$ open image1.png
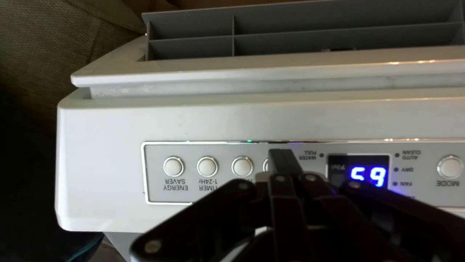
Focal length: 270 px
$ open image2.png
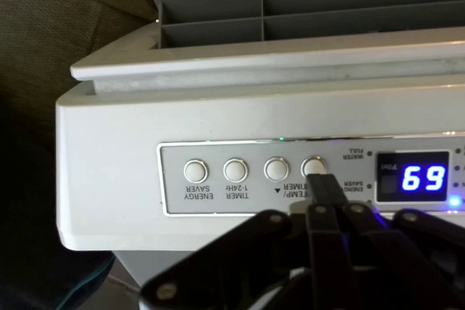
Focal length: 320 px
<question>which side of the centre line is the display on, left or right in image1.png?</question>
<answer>right</answer>
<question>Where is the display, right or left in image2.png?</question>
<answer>right</answer>
